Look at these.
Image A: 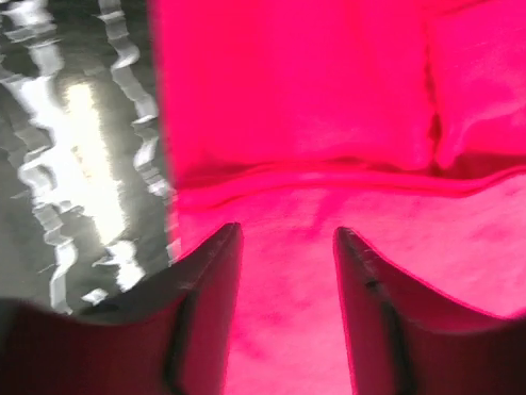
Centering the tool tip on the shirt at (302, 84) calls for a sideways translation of 5 mm to the right.
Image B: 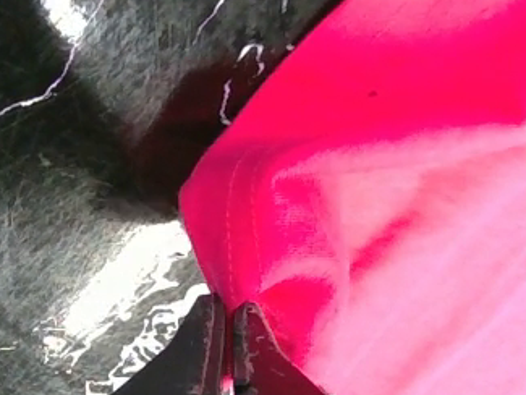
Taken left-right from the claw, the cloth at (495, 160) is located 90 mm to the right.
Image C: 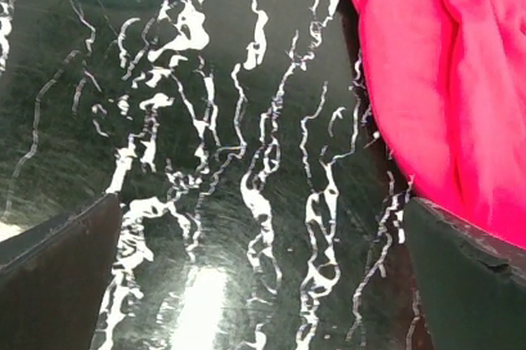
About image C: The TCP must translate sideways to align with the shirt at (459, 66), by 165 mm to the right.
